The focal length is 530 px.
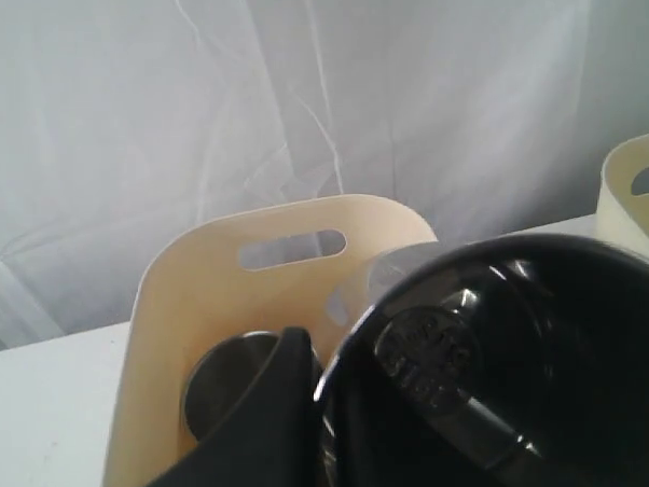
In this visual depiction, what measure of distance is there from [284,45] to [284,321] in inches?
8.32

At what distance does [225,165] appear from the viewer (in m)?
0.459

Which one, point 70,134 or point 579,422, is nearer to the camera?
point 579,422

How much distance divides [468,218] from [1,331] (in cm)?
48.8

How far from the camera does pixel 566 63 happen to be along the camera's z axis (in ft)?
1.475

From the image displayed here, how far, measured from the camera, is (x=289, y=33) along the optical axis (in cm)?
39.1

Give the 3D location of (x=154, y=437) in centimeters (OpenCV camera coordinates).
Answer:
(-8.8, 10.1, 28.0)

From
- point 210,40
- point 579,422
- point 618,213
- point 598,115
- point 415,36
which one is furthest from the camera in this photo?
point 598,115

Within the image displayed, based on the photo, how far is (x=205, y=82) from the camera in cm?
40.4

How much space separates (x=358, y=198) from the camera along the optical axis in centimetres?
34.6

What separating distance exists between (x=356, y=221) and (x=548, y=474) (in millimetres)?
233

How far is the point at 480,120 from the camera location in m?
0.475

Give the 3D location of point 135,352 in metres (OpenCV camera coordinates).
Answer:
(-0.101, 0.058, 0.285)

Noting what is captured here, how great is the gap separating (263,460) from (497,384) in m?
0.097

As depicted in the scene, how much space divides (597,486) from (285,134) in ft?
1.201

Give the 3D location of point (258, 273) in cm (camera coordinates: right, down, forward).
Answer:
(-4.8, 2.1, 38.1)

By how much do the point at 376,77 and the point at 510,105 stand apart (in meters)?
0.128

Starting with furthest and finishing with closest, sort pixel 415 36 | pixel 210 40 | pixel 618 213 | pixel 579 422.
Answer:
1. pixel 415 36
2. pixel 210 40
3. pixel 618 213
4. pixel 579 422

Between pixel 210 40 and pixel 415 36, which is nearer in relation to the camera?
pixel 210 40

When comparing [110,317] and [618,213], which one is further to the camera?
[110,317]

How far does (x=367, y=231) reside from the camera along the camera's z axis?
35.9 cm

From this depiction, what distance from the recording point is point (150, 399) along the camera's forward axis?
287 mm

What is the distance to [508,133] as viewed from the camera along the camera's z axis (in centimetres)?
48.8
